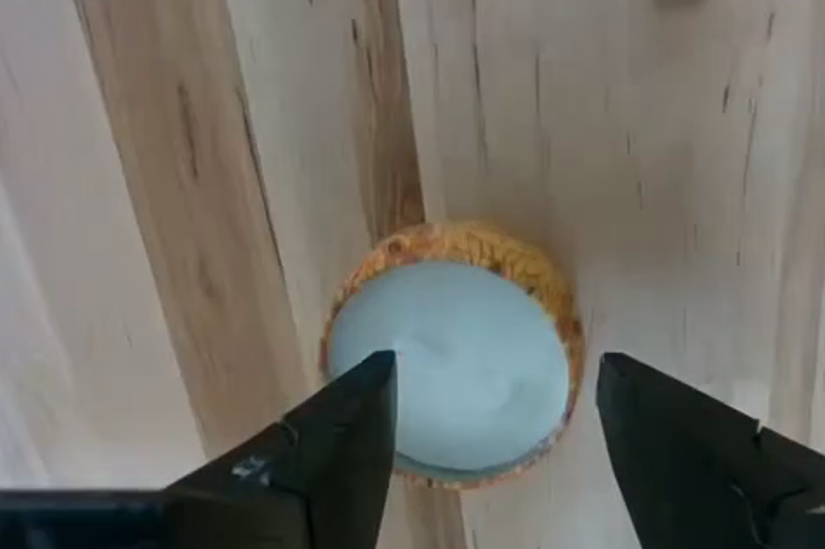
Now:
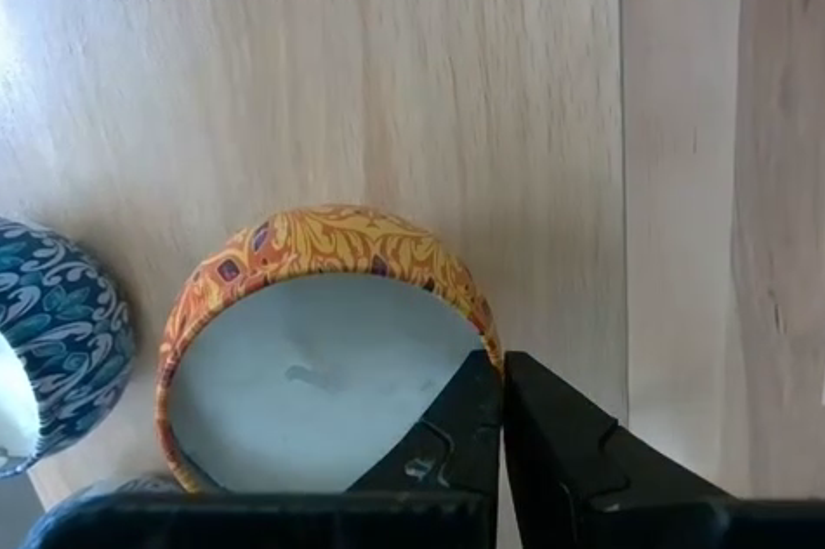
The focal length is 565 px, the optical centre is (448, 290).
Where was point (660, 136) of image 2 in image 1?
[88, 329]
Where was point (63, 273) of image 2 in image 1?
out of view
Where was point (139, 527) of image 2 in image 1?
on the gripper
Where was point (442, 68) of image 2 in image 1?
out of view
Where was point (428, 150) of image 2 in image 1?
out of view
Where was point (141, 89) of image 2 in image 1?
out of view
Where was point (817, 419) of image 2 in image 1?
out of view
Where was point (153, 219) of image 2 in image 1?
out of view
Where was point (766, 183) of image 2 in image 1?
[221, 393]
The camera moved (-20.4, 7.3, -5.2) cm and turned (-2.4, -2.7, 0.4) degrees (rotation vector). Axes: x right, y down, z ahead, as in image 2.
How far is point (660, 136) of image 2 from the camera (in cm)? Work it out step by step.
Match in image 1: (88, 329)
Lens distortion: small
Corrected for the turn = (88, 329) rotated by (2.4, 2.7, -0.4) degrees = (125, 307)
Parallax in x = 125 - 660 = -535 px
Pixels from centre = 125 - 448 = -323 px
Depth = (focal length · move right - pixels from centre · move ahead) / parallax = (565 · (-20.4) - (-323) · (-5.2)) / (-535) = (-11526 - 1679.6) / (-535) = -13205.6 / (-535) = 24.7 cm
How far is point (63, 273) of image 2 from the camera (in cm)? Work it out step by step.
Match in image 1: out of view, so can't triangulate
Estimated depth ≈ 13.1 cm
